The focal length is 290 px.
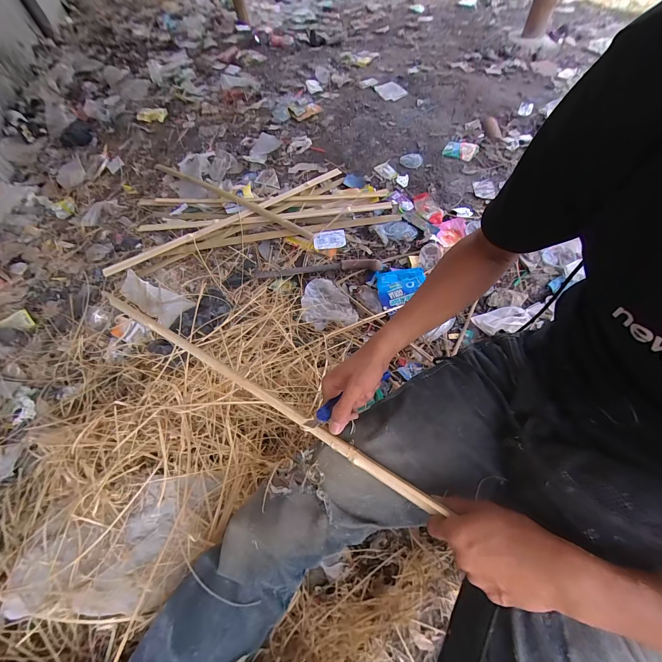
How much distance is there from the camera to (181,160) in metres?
1.232

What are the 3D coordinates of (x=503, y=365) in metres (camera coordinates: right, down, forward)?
(0.258, 0.052, 0.431)

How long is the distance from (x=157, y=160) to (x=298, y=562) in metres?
1.528

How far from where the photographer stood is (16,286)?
0.965 metres

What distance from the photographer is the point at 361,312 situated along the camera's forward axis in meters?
0.830

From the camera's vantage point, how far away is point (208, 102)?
1.388 m

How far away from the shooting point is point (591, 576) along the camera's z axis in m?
0.245

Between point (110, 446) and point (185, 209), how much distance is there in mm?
878

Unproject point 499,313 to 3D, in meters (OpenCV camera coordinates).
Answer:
(0.461, -0.047, 0.784)

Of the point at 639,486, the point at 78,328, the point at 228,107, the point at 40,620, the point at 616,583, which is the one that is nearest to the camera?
the point at 616,583

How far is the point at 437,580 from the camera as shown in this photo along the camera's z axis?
0.520m

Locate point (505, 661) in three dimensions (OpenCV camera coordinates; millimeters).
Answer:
(184, 348, 303)

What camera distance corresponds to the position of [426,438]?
393mm

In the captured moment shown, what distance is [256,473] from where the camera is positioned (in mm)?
549

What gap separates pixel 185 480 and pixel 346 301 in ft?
1.884

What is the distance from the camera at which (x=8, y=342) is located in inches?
32.20

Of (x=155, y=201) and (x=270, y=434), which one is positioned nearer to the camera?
(x=270, y=434)

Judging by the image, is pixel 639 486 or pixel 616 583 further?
pixel 639 486

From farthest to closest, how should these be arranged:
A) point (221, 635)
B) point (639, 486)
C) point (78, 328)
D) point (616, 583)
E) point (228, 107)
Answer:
point (228, 107) > point (78, 328) > point (221, 635) > point (639, 486) > point (616, 583)

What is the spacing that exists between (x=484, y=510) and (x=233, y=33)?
8.220 ft

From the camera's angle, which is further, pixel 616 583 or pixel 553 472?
pixel 553 472

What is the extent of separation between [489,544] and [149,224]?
4.169ft

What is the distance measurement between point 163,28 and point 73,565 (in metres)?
2.769
